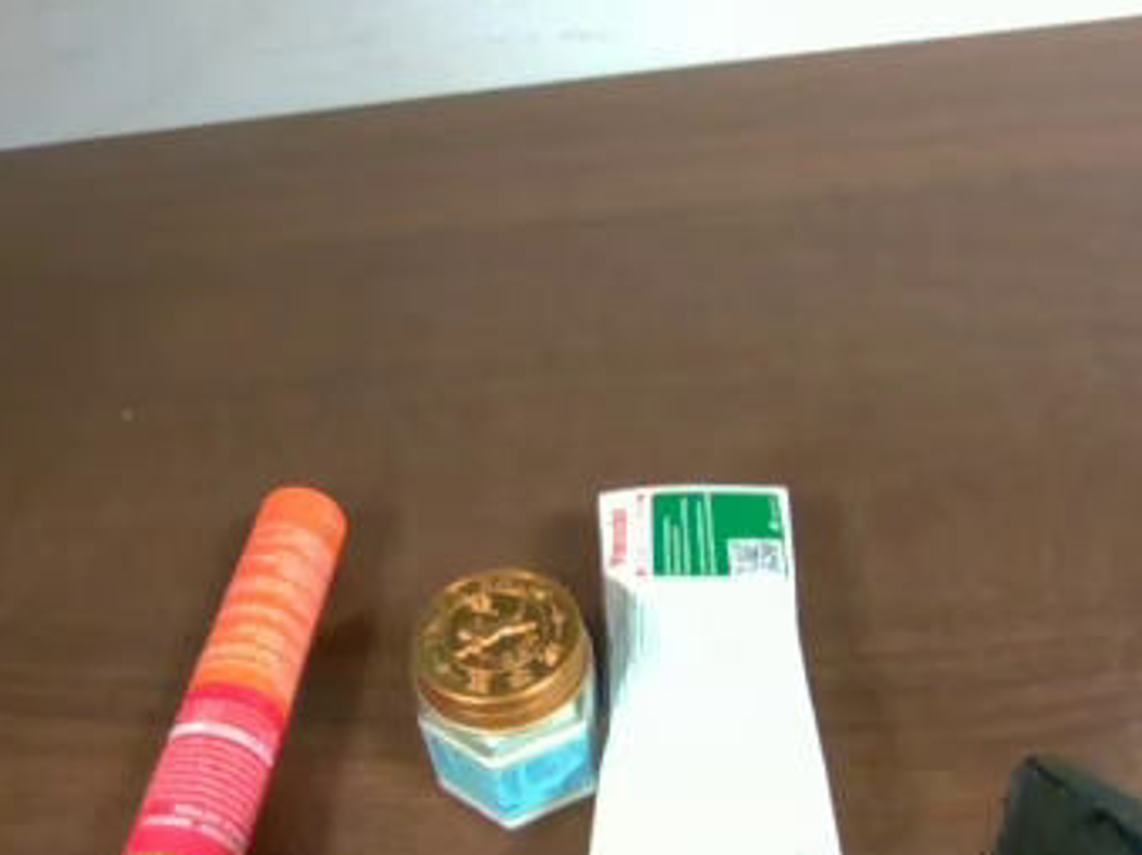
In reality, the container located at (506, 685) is 40 millimeters wide.
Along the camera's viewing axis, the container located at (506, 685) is 236 millimeters out.
